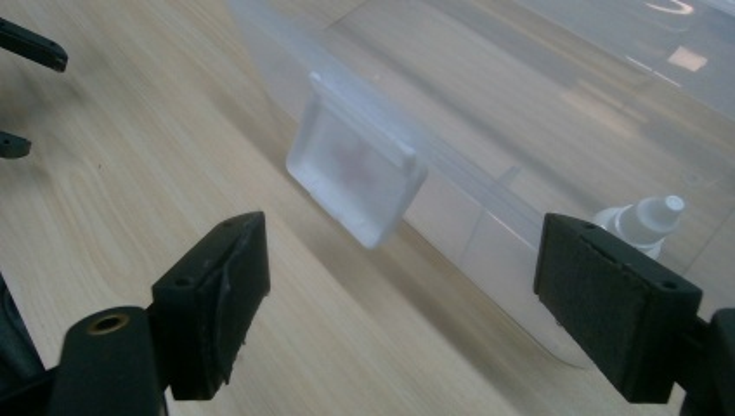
The estimated depth of point 564,283 from the camera is 3.5 inches.
The estimated depth of point 61,323 from the camera is 8.8 inches.
The estimated depth of point 300,129 from the camera is 7.3 inches.
